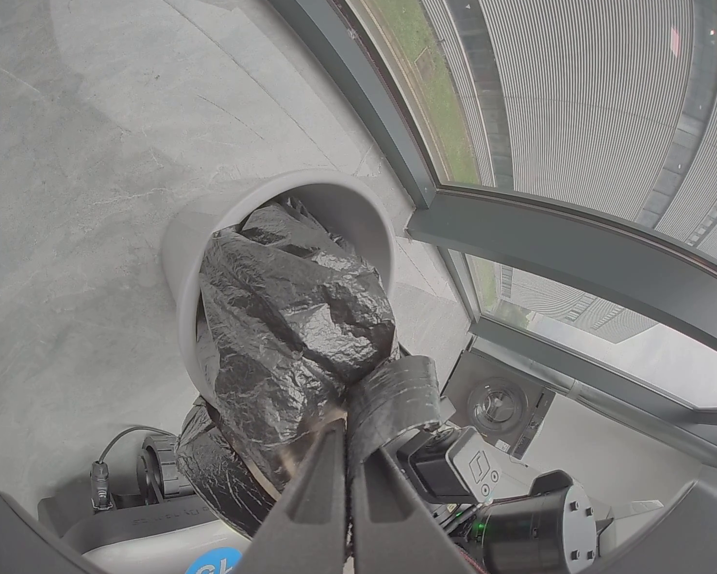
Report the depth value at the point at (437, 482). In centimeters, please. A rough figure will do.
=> I'd estimate 11 cm.
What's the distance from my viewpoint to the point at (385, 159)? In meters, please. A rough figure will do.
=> Roughly 0.54 m.
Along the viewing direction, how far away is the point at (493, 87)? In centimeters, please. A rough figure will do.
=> Its depth is about 34 cm.
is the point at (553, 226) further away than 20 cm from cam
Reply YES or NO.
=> YES
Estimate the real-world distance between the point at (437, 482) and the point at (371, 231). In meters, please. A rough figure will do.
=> It comes to 0.21 m.
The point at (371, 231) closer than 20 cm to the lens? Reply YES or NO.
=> NO
